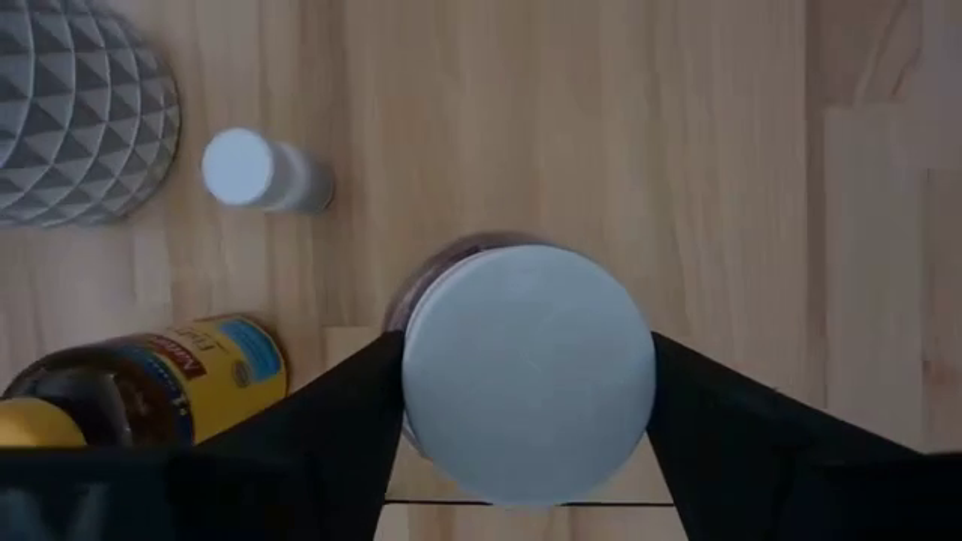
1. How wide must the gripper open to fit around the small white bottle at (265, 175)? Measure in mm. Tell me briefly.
I'd say 31 millimetres.
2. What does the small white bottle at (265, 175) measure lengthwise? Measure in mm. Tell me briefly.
About 68 millimetres, I think.
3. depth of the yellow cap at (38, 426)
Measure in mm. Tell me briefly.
The camera is 157 millimetres from the yellow cap at (38, 426).
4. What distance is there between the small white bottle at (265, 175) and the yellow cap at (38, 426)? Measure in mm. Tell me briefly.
About 118 millimetres apart.
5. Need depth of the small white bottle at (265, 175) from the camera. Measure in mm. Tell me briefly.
Depth: 211 millimetres.
